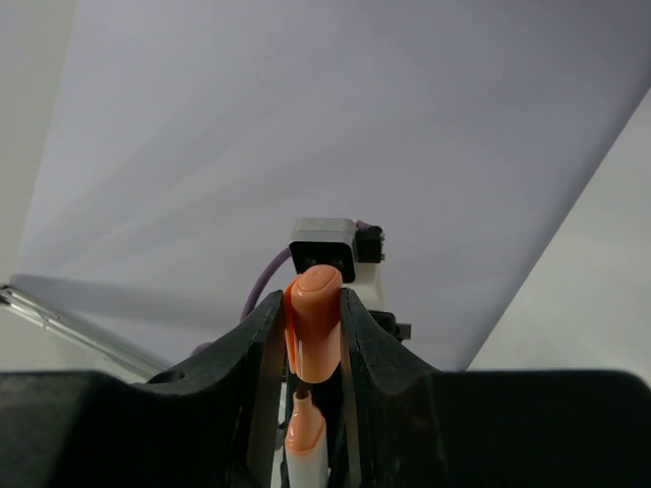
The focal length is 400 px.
Prompt: depth from camera for the surface at (407, 316)
Response: 74 cm

Prompt: Can you tell if the surface at (529, 221) is closer to the camera than the surface at (223, 411)?
Response: Nope

Prompt: How far away does the surface at (559, 312) sit from the point where this was shot?
Response: 53 cm

Prompt: The surface at (425, 73) or the surface at (255, 405): which one is nearer the camera?
Response: The surface at (255, 405)

Prompt: Tell me how far into the scene the surface at (330, 307) sits, measured from the camera.
Response: 14 cm

Prompt: Estimate the true distance between the surface at (559, 312) and the surface at (255, 405).
Response: 56 cm

